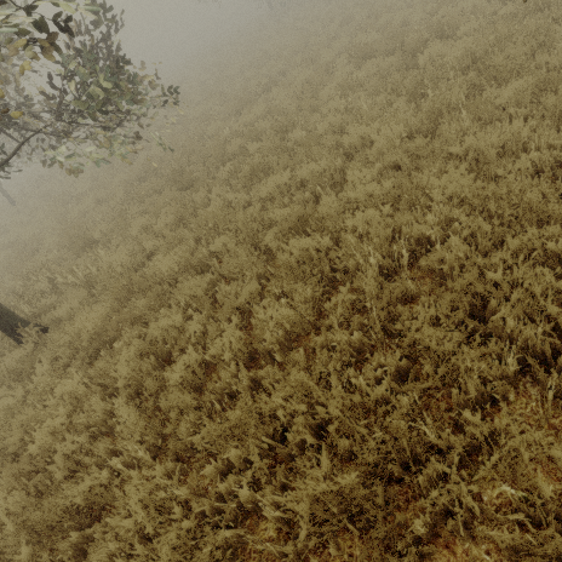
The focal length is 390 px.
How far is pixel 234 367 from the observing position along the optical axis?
14.5 feet

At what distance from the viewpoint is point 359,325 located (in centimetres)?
410

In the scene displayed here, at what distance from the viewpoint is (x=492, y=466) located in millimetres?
2600

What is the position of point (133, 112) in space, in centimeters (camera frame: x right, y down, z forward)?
(-333, -378, 931)

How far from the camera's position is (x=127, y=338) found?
5.94 meters

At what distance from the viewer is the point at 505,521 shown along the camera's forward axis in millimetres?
2407

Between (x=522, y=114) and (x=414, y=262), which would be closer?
(x=414, y=262)

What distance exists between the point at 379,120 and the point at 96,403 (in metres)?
6.80

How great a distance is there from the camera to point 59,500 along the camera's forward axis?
12.3ft

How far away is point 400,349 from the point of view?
11.9ft

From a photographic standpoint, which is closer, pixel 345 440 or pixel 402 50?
pixel 345 440

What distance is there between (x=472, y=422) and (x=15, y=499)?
15.5 feet

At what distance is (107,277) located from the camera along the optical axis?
7.78 metres

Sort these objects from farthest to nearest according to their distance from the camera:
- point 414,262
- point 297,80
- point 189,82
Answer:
1. point 189,82
2. point 297,80
3. point 414,262

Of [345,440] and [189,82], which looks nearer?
[345,440]

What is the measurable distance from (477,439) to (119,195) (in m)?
11.9

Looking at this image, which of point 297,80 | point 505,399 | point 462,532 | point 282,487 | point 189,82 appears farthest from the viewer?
point 189,82

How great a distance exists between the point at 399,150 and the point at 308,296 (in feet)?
9.20

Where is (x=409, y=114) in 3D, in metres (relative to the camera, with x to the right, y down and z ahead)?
(2.34, -2.97, 7.27)

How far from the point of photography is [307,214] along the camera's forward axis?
5762mm

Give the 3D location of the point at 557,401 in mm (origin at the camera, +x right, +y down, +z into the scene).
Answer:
(2113, 926, 2828)

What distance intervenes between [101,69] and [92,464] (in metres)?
9.04

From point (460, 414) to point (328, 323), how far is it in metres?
1.78
